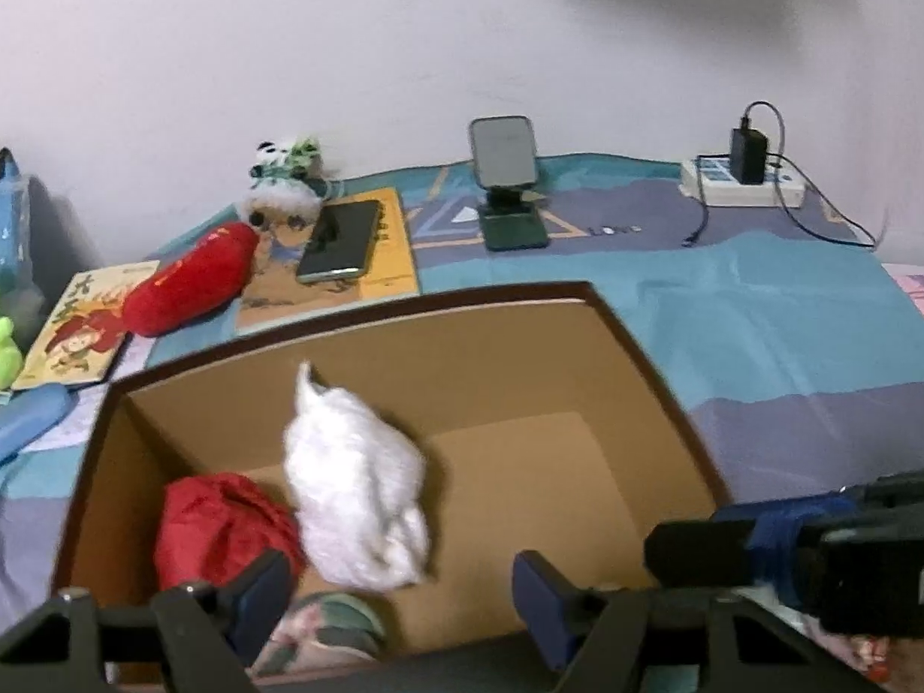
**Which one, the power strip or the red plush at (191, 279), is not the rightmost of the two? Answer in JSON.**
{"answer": "the red plush"}

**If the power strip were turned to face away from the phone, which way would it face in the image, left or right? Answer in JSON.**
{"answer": "right"}

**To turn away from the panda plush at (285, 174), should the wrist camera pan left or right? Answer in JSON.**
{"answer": "right"}

